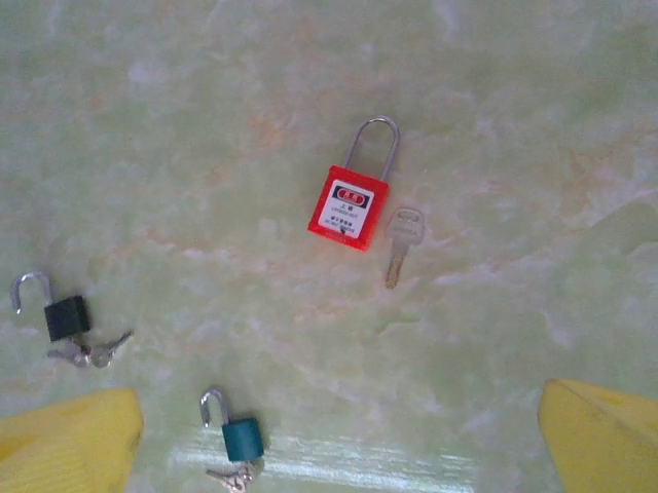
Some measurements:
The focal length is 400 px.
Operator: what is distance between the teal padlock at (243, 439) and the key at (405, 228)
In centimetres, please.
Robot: roughly 17.4 cm
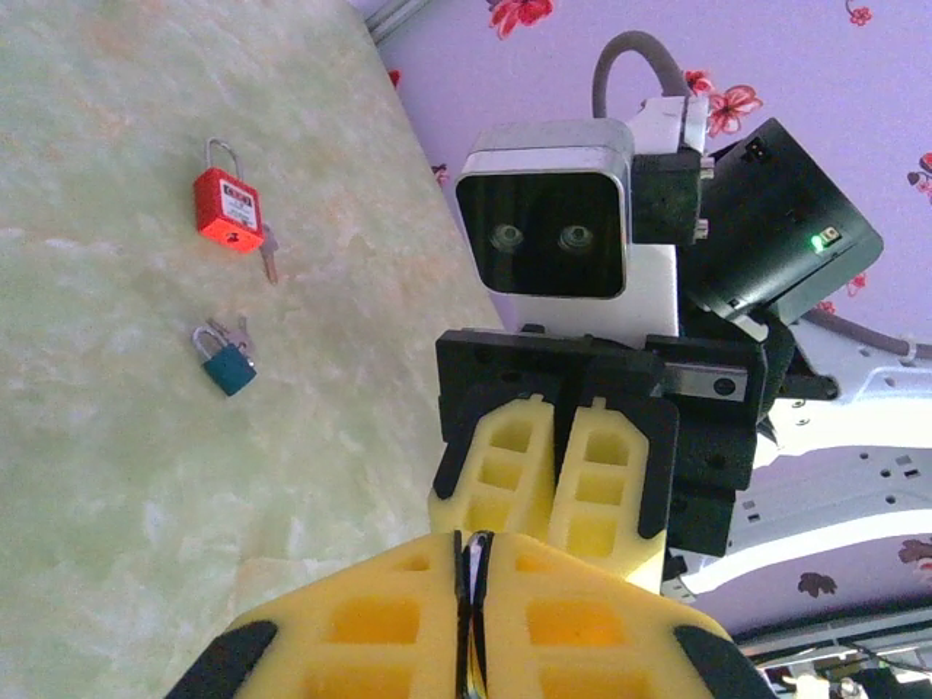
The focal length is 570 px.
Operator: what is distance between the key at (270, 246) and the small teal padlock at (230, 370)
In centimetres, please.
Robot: roughly 13.2 cm
